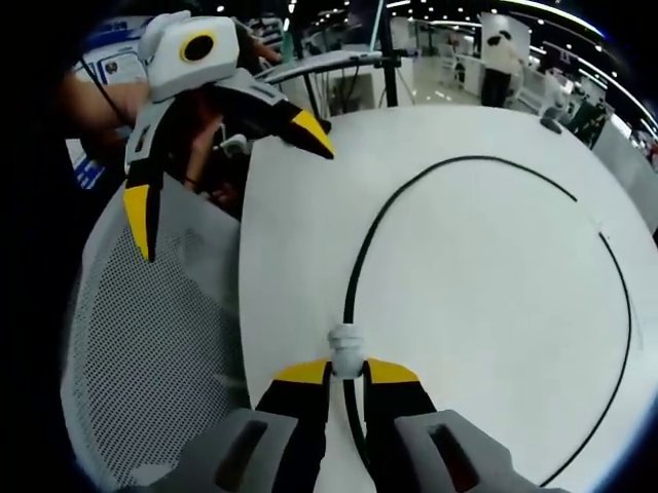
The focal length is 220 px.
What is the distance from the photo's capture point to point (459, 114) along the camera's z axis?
398 millimetres

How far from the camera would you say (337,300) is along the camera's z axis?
0.197 metres

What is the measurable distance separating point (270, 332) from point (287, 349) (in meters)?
0.024

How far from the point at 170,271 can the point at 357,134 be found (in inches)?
14.81

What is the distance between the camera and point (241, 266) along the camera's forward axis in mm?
236

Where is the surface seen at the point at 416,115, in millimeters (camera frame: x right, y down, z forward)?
(176, -319, 398)

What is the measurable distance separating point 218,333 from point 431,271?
228mm

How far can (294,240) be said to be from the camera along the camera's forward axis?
9.57 inches

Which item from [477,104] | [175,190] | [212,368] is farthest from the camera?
[477,104]

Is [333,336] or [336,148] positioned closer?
[333,336]

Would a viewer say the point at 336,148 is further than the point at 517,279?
Yes

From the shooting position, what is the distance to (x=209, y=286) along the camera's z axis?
21.2cm

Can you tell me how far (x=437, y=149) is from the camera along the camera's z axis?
31.0cm

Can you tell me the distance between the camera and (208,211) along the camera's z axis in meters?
0.244

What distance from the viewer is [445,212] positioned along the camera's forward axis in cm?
23.4

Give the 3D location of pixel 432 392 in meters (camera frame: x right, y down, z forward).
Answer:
(0.075, 0.111, 0.138)

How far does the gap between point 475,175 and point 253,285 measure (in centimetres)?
33.7

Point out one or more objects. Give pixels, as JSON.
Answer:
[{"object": "white cable gland", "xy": [346, 350]}]
